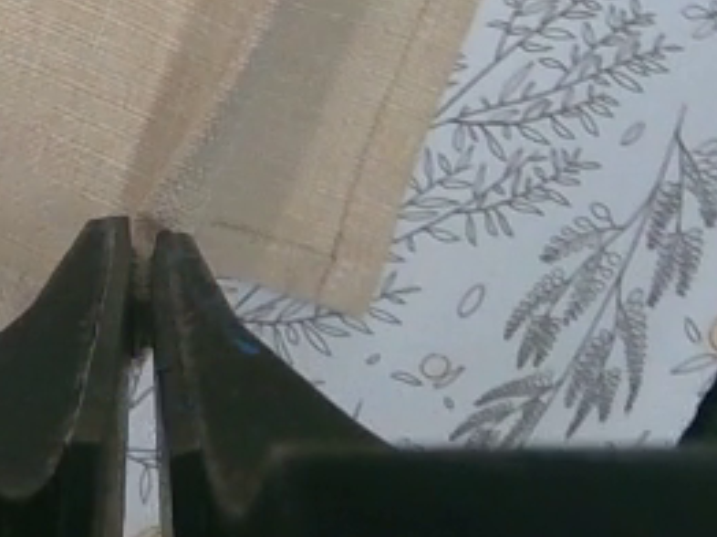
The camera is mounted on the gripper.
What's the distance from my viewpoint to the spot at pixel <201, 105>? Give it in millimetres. Roughly 202 millimetres.
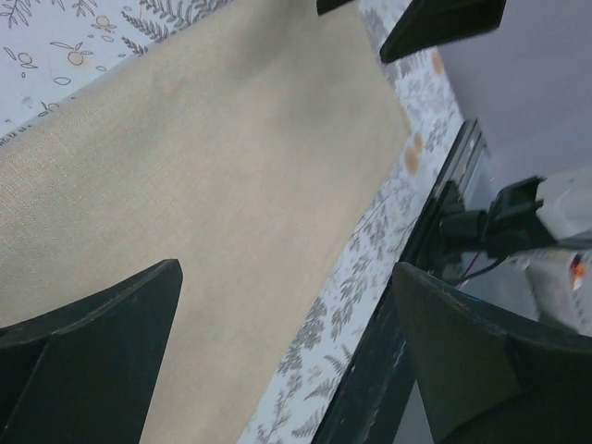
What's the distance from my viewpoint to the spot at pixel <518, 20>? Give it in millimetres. Roughly 561 millimetres.
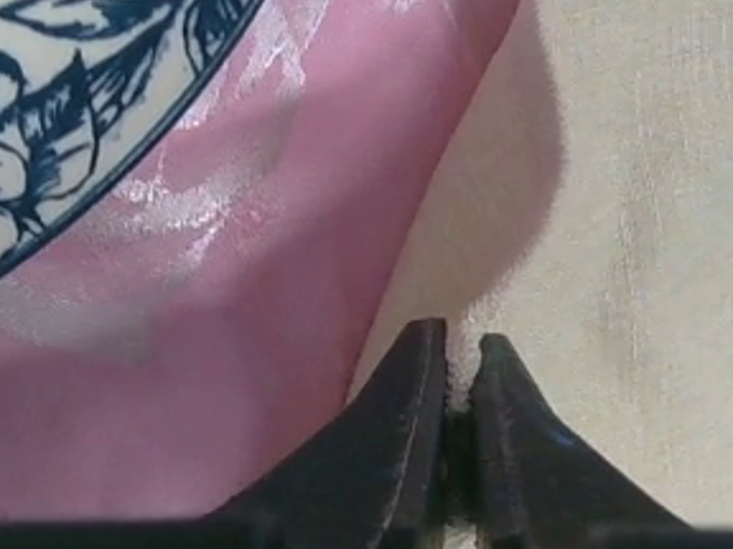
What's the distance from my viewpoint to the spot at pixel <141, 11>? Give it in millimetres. Roughly 134 millimetres.
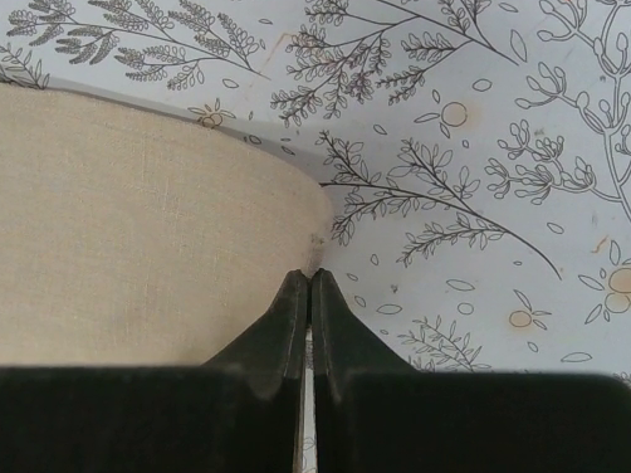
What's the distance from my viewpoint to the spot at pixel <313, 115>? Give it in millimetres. Roughly 189 millimetres.
